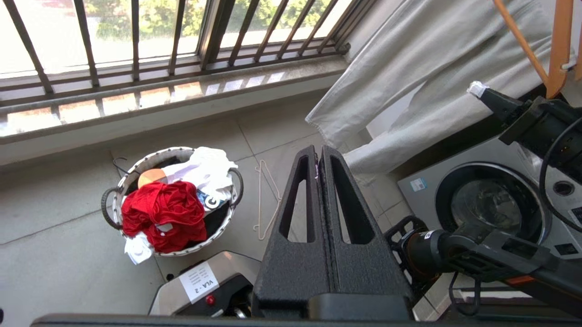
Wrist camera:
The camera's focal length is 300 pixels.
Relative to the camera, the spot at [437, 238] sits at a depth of 58.6 cm.
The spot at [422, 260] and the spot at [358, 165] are 54.0 cm apart.
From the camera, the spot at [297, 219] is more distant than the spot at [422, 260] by 90.9 cm.
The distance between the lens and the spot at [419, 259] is 61.2 cm.
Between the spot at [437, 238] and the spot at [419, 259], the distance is 6.2 cm.
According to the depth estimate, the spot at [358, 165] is 110.9 cm from the camera.
